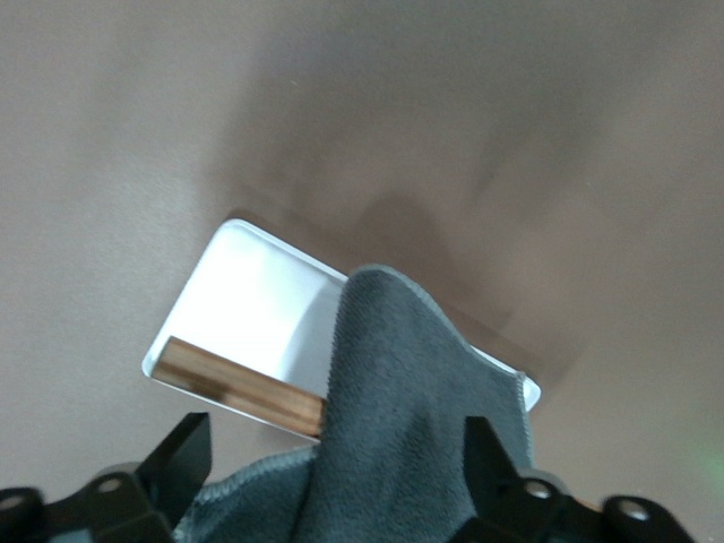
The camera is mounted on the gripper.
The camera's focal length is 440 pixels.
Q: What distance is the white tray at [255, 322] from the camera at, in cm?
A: Around 24.5cm.
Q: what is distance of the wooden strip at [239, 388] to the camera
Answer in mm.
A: Around 146mm.
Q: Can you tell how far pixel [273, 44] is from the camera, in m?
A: Around 0.200m.
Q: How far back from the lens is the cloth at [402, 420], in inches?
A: Around 6.6in.
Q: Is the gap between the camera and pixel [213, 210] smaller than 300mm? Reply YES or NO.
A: YES.
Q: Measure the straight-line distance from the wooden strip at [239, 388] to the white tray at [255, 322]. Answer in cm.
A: Around 10.1cm.
